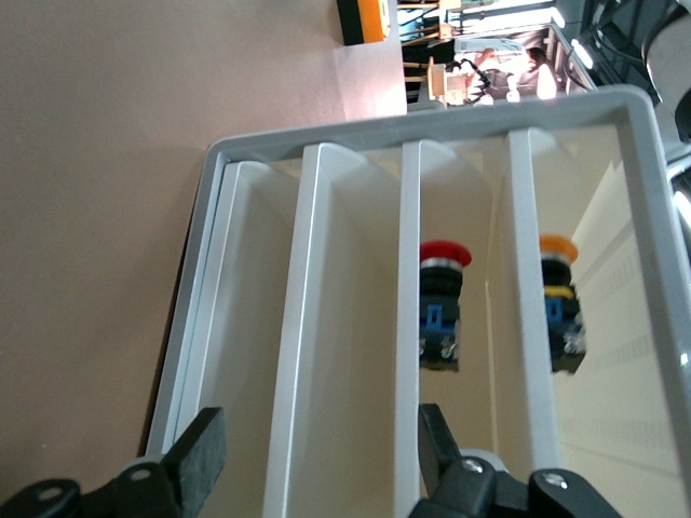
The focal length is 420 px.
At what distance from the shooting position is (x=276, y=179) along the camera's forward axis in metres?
0.328

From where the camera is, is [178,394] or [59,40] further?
[178,394]

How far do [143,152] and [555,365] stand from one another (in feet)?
0.877

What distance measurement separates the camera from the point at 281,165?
1.031 ft

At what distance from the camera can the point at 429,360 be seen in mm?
240

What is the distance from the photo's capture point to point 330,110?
0.601 metres

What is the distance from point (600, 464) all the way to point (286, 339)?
0.737 feet

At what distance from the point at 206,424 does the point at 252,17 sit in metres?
0.370

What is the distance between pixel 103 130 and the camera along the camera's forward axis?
0.222 meters

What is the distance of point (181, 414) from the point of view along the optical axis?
0.251 metres

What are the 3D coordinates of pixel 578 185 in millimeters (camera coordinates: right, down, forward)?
(167, -57, 302)

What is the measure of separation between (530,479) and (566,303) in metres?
0.153

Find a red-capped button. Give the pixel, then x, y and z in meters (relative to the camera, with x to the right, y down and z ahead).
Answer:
[444, 291], at (0.058, 0.017, 0.255)

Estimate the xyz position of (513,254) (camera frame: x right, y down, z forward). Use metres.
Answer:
(0.094, -0.005, 0.239)

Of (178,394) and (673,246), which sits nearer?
(673,246)

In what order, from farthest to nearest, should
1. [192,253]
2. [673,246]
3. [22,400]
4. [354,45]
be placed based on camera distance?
1. [354,45]
2. [192,253]
3. [673,246]
4. [22,400]

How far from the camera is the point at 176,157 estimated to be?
27.9 centimetres

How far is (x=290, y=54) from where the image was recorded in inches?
18.25
